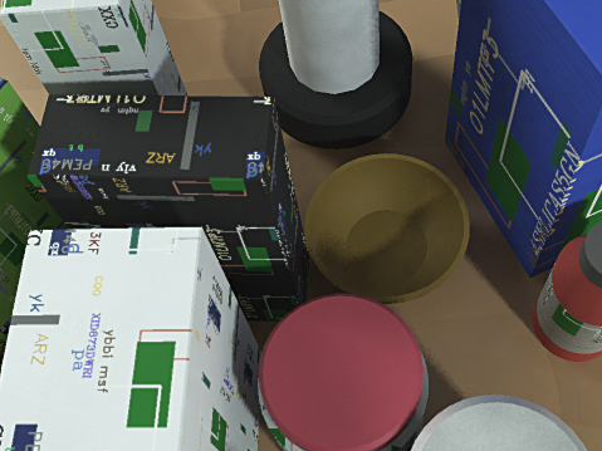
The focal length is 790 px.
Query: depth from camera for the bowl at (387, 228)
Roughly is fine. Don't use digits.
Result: forty-six centimetres
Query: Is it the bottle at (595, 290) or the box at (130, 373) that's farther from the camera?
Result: the bottle
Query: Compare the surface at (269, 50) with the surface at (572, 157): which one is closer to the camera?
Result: the surface at (572, 157)
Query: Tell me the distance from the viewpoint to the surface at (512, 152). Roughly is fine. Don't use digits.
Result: thirty-nine centimetres
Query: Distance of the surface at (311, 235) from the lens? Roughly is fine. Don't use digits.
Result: forty-four centimetres
